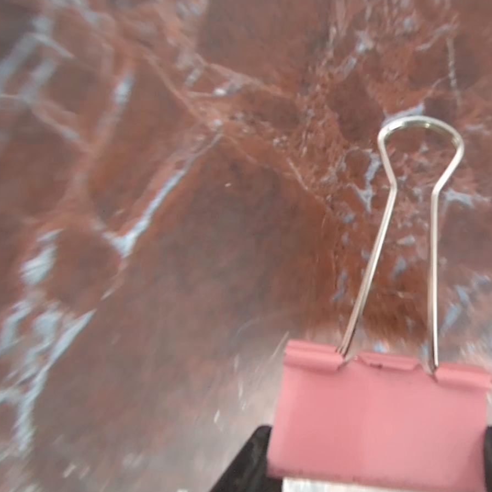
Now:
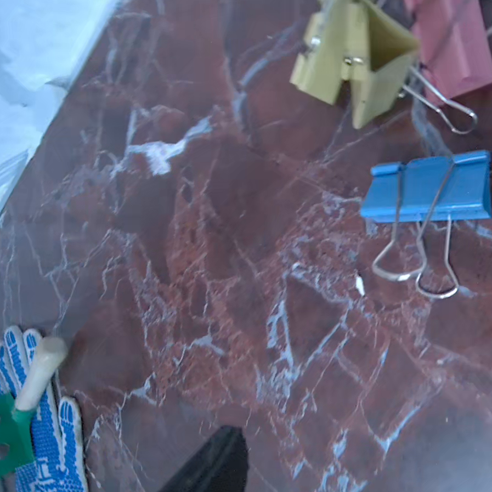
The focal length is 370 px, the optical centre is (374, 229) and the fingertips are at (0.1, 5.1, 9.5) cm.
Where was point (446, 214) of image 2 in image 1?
out of view
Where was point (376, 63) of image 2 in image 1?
out of view
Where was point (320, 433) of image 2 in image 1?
out of view
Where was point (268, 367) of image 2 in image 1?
out of view
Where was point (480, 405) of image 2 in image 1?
[278, 154]
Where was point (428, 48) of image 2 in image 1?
out of view
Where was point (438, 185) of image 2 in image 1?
out of view
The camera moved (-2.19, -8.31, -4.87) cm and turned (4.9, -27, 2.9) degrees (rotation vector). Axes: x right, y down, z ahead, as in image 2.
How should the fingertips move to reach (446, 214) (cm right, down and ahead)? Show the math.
In image 1: out of view, so can't triangulate
Depth by eye ≈ 14.6 cm
Right of the camera = (x − centre x) × depth ÷ focal length = (446 − 374) × 14.6 ÷ 370 = 2.8 cm
Down from the camera = (y − centre y) × depth ÷ focal length = (214 − 229) × 14.6 ÷ 370 = -0.6 cm
Offset = (right, down, depth) − fingertips = (2.8, -0.6, 14.6) − (0.1, 5.1, 9.5) = (2.7, -5.7, 5.1) cm
Between the fingers? no
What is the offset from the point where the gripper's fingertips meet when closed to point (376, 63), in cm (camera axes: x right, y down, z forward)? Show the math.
In image 1: out of view, so can't triangulate
Depth by eye ≈ 12.0 cm
Right of the camera ≈ 0.1 cm
Down from the camera ≈ -5.0 cm
Offset = (right, down, depth) − fingertips = (0.1, -5.0, 12.0) − (0.1, 5.1, 9.5) = (0.0, -10.1, 2.5) cm
Between the fingers? no
